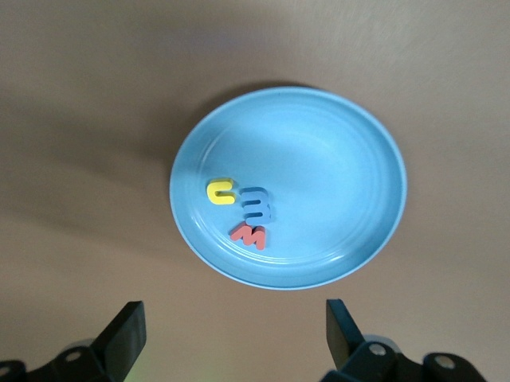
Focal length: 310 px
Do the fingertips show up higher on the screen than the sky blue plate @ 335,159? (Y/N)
N

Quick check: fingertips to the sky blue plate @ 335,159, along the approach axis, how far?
Roughly 0.105 metres

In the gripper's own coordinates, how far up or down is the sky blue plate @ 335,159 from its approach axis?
0.076 metres up

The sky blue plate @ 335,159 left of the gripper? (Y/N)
N

